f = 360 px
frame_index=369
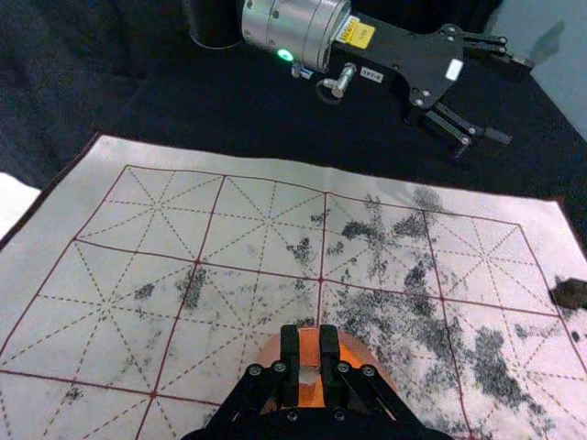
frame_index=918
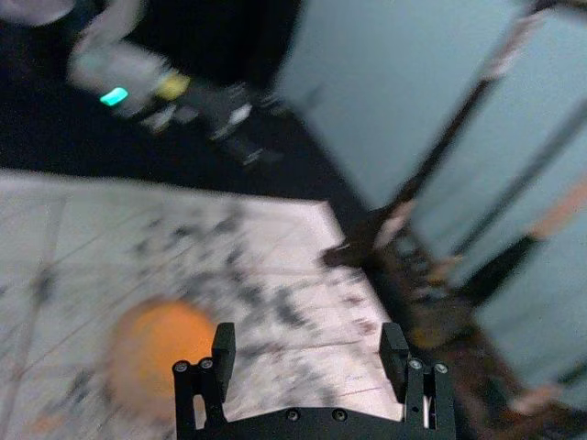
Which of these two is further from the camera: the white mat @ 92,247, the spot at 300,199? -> The spot at 300,199
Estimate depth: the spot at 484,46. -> 0.457 m
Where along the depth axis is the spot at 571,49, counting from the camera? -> 0.373 m
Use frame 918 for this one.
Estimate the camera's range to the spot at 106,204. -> 0.406 m
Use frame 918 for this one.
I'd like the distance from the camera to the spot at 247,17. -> 0.860 m
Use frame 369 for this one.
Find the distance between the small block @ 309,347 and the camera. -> 0.159 m
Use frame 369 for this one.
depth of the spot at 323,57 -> 0.284 m
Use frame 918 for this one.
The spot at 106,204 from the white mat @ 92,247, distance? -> 0.068 m
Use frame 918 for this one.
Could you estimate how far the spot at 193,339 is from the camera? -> 0.307 m
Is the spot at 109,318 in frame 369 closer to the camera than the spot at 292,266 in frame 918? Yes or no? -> Yes
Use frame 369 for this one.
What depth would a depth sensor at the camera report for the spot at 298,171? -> 0.370 m
